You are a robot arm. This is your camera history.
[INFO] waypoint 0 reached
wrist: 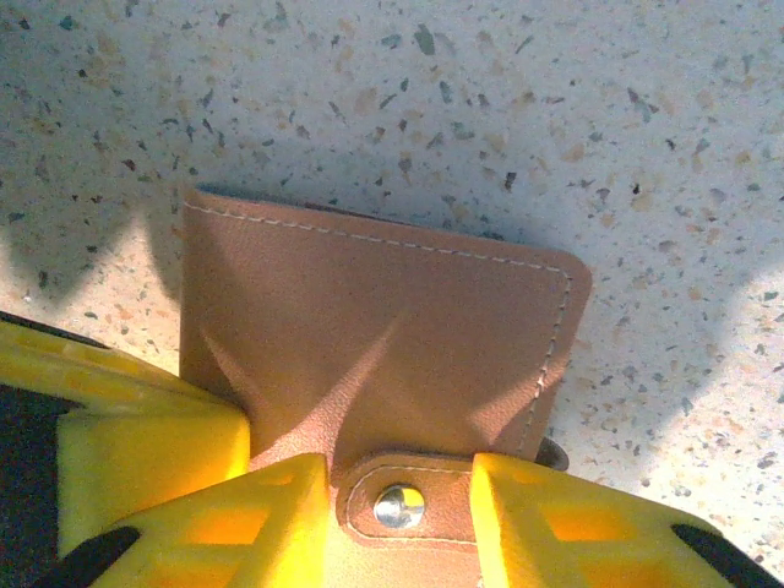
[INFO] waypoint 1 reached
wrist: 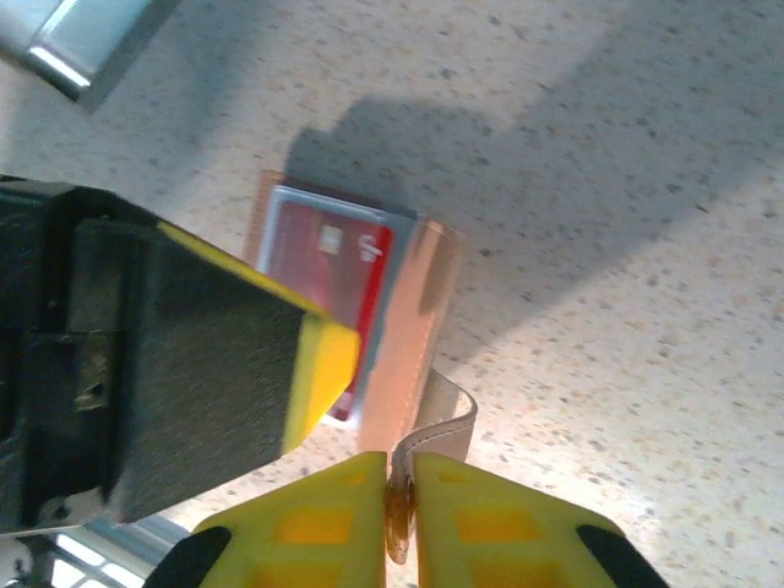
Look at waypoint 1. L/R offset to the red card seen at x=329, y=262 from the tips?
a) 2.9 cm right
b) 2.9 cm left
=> b)
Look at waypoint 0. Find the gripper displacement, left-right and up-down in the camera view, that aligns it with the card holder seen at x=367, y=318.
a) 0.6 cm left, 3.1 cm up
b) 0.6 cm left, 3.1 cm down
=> a)
